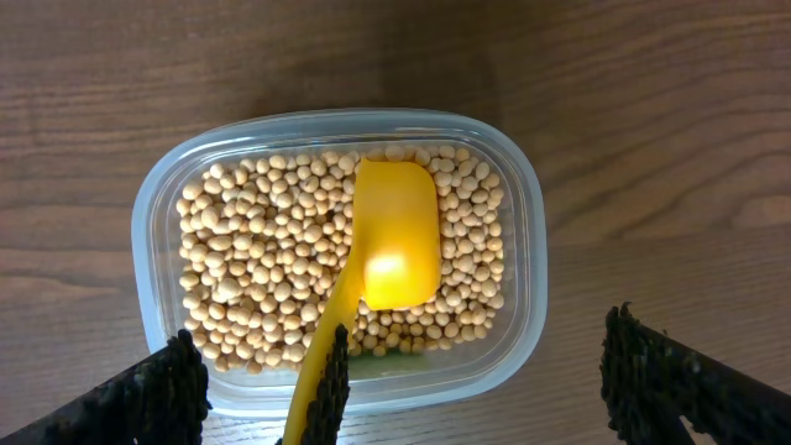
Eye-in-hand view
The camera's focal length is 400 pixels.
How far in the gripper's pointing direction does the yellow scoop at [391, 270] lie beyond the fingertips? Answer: 0.057 m or so.
